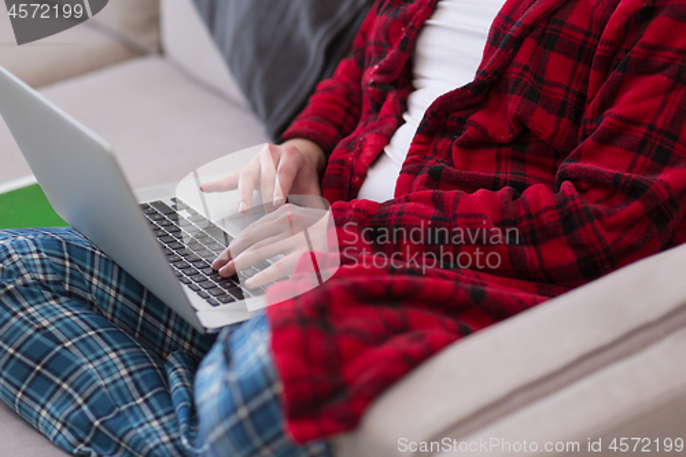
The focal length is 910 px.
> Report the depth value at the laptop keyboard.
It's about 1.29 m away.
